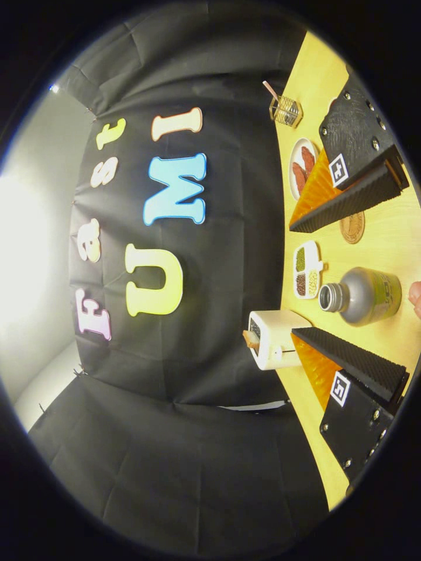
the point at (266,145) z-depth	67.2 cm
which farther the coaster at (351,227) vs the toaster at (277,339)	the toaster
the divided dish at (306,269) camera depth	42.1 cm
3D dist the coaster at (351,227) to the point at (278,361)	31.5 cm
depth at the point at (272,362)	36.1 cm
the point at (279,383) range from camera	71.7 cm
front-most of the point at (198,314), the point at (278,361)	the point at (278,361)
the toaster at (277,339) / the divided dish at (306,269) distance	19.9 cm
